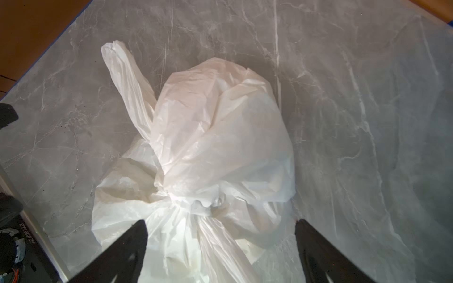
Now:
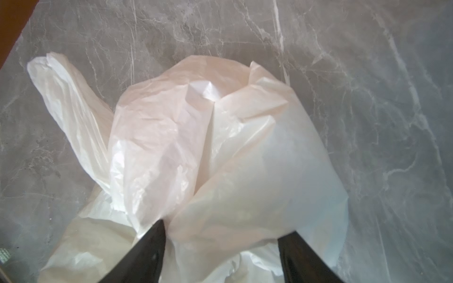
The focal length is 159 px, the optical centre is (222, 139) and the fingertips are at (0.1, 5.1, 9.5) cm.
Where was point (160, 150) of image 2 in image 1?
[194, 109]
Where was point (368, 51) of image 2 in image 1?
[335, 74]
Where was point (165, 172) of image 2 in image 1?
[194, 121]
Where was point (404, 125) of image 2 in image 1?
[354, 127]
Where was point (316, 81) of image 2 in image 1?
[299, 89]
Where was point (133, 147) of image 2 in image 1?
[179, 105]
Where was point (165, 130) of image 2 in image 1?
[199, 99]
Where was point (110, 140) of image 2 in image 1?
[159, 101]
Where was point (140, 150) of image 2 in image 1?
[183, 106]
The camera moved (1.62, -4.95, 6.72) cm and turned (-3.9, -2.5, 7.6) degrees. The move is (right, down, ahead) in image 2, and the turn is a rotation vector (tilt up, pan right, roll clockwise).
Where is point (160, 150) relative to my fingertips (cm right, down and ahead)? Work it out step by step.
Same point in image 1: (194, 109)
Lens distortion: small, but non-square pixels can throw off triangulation
Estimated depth ≈ 8.6 cm
Right of the camera = (x − centre x) × depth ÷ focal length = (160 − 222) × 8.6 ÷ 159 = -3.4 cm
Down from the camera = (y − centre y) × depth ÷ focal length = (150 − 139) × 8.6 ÷ 159 = 0.6 cm
Offset = (right, down, depth) − fingertips = (-3.4, 0.6, 8.6) − (0.1, 5.1, 9.5) = (-3.5, -4.5, -0.9) cm
If I closed now, would that point be between the fingertips? no
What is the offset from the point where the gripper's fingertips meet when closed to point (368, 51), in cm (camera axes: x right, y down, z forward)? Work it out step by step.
Same point in image 1: (335, 74)
Lens distortion: small
Without the rotation = (335, 74) rotated by (3.9, 2.5, -7.6) degrees = (339, 43)
Shift in x = 339 − 368 = -29 px
Pixels from centre = 339 − 222 = 117 px
Depth = (focal length × move right − pixels from centre × move ahead) ÷ shift = (159 × 1.62 − 117 × 6.72) ÷ (-29) = (257.58 − 786.24) ÷ (-29) = -528.66 ÷ (-29) = 18.2 cm
Right of the camera ≈ 16.9 cm
Down from the camera ≈ -9.4 cm
Offset = (right, down, depth) − fingertips = (16.9, -9.4, 18.2) − (0.1, 5.1, 9.5) = (16.8, -14.5, 8.7) cm
If I closed now, would that point be between the fingertips? no
